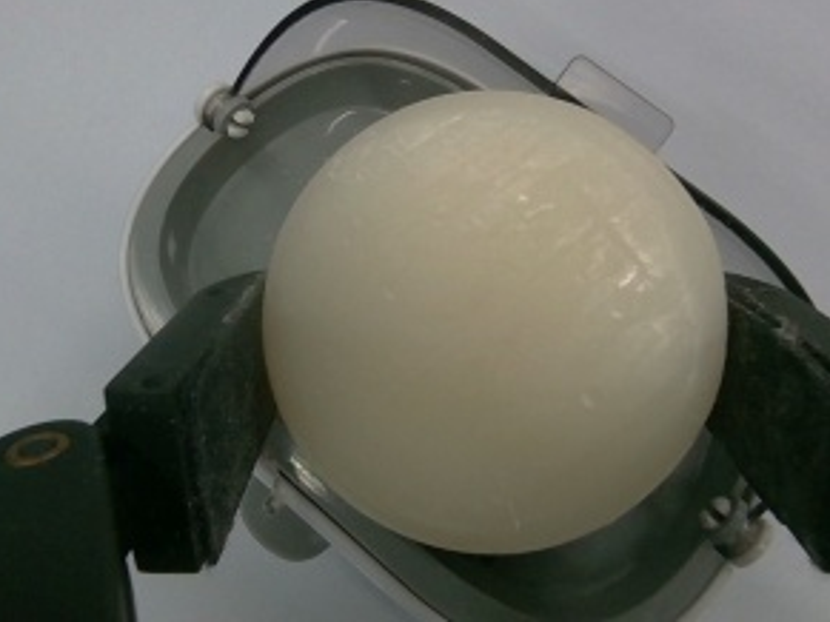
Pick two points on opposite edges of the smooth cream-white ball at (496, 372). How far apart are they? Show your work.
Physical size ~ 5.8 cm
Edge pixels: (496, 92), (496, 552)
Size in the image = 552 - 92 = 460 px
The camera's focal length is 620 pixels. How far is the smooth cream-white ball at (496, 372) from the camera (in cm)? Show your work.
Distance from the camera = focal length * physical size / size in the image = 620 * 5.8 / 460 = 7.8 cm
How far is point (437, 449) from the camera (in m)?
0.073
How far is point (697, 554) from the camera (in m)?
0.100
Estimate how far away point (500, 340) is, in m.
0.071
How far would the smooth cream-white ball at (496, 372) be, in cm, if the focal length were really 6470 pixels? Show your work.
Distance from the camera = focal length * physical size / size in the image = 6470 * 5.8 / 460 = 81.6 cm
